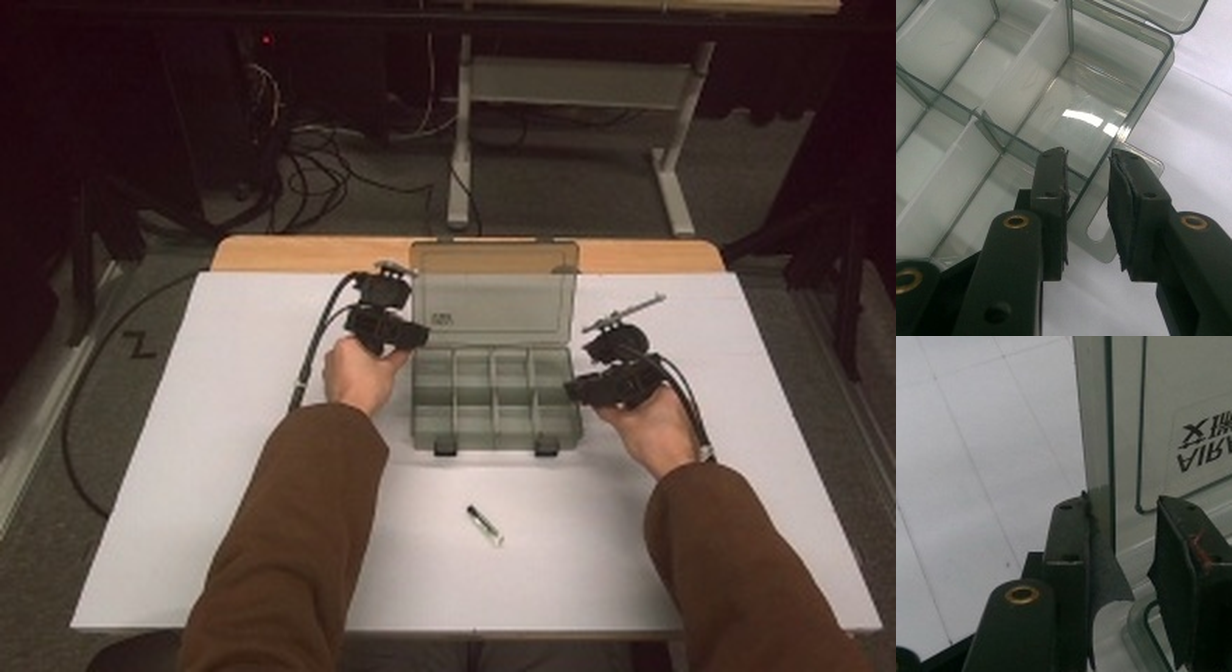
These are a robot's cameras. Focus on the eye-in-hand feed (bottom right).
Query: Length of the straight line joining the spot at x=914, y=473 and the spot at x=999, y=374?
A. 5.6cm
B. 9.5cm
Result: A
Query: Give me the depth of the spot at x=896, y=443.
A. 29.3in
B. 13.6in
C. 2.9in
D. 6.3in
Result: D
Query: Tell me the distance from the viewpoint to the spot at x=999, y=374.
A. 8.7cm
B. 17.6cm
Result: B
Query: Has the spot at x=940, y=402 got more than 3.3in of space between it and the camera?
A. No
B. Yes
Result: B
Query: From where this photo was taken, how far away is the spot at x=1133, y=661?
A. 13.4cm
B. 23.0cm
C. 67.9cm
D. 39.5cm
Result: A
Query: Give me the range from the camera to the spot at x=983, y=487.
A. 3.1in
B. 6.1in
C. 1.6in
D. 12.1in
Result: B
